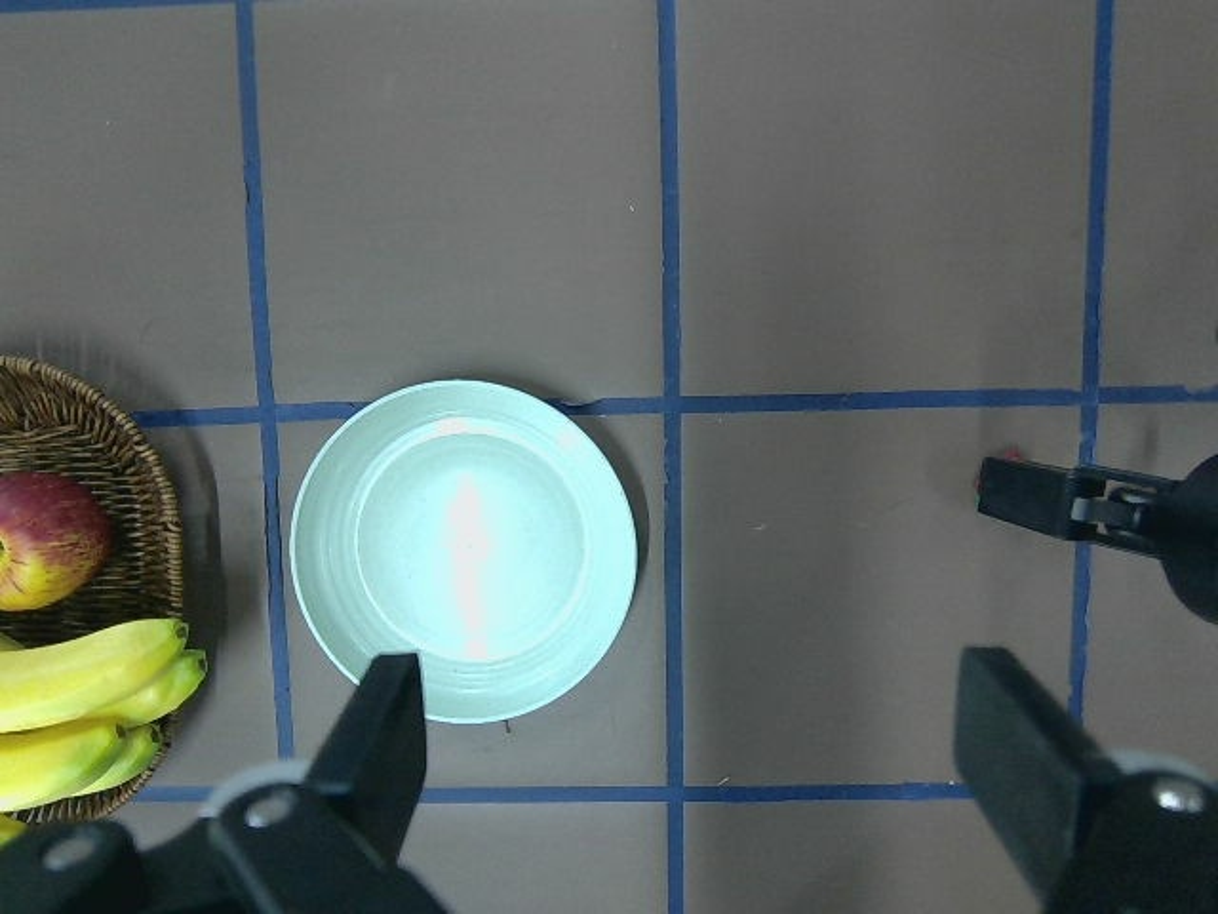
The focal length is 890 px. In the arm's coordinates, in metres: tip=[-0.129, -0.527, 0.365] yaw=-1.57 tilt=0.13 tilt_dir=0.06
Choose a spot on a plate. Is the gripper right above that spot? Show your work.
Plate: pixel (463, 524)
Going straight down, the gripper lands at: (664, 469)
Offset right in the picture ≈ -0.118 m
Offset up in the picture ≈ -0.030 m
Picture right, in the arm's axes = (cos(yaw), sin(yaw)) = (cos(-1.57), sin(-1.57)) = (0.001, -1.000)
Picture up, in the arm's axes = (-sin(yaw), cos(yaw)) = (1.000, 0.001)
Move = offset right × picture right + offset up × picture up = -0.118 × (0.001, -1.000) + (-0.030) × (1.000, 0.001) = (-0.030, 0.118) m
Target = tip + move = (-0.129, -0.527) + (-0.030, 0.118) = (-0.159, -0.409) m
Distance to move = √((-0.030)² + 0.118²) = 0.122 m
Lined up (within 0.02 m)? 0.122 ≥ 0.02, so no
